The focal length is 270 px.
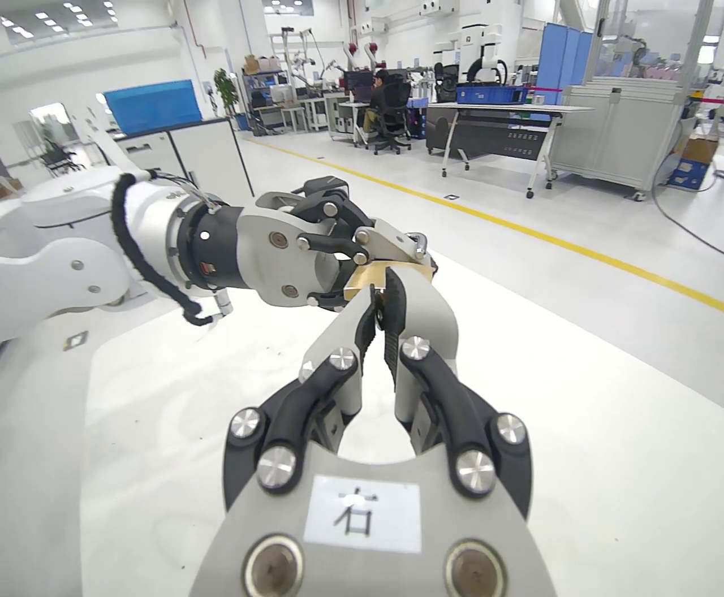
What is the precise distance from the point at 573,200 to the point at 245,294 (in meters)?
2.80

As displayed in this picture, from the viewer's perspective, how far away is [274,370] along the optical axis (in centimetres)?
35.6

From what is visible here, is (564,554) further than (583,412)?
No

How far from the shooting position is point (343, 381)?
0.08 m

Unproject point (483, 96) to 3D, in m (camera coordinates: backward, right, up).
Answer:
(-2.600, 1.055, 1.754)

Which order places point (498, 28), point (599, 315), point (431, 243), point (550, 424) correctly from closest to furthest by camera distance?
point (550, 424)
point (599, 315)
point (431, 243)
point (498, 28)

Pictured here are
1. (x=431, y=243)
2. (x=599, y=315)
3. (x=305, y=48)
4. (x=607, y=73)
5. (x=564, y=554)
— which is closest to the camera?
(x=564, y=554)

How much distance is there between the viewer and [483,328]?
15.04 inches

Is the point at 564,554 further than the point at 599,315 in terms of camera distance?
No

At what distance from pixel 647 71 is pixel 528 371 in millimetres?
3314

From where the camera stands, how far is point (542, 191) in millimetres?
2590

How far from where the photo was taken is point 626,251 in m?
1.71

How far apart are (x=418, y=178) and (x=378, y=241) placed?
3.38 m

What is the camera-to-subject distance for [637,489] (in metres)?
0.22

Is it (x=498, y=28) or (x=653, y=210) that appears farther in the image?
(x=498, y=28)

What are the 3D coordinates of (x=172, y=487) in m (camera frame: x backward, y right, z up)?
(-0.251, -0.208, -0.215)

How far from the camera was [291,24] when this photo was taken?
16.979 feet

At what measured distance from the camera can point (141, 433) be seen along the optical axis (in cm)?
30.0

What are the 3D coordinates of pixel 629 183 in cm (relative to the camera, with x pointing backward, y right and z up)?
(-235.1, 226.4, 83.9)

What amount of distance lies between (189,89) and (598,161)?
3341 mm

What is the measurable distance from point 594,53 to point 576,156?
861mm

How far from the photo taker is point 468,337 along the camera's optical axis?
37.2cm

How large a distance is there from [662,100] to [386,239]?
316.7 cm
